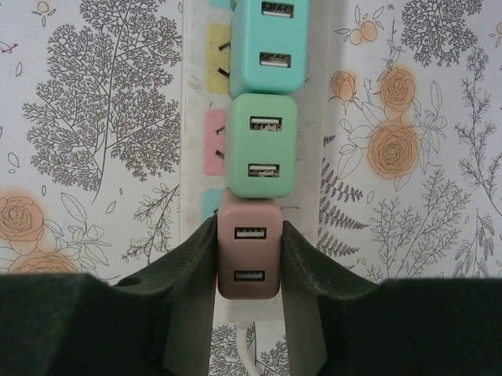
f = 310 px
Looking at this picture, how long is the brown plug at pixel (249, 254)?
[a] 0.041 m
[b] 0.027 m
[a] 0.041 m
open gripper how much for the brown plug at pixel (249, 254)?
[a] 0.013 m
[b] 0.048 m
[c] 0.025 m
[c] 0.025 m
If you stretched a string from the teal plug at pixel (268, 42) straight to the green plug at pixel (264, 146), how long would it be?
[a] 0.038 m
[b] 0.075 m
[c] 0.010 m
[d] 0.019 m
[a] 0.038 m
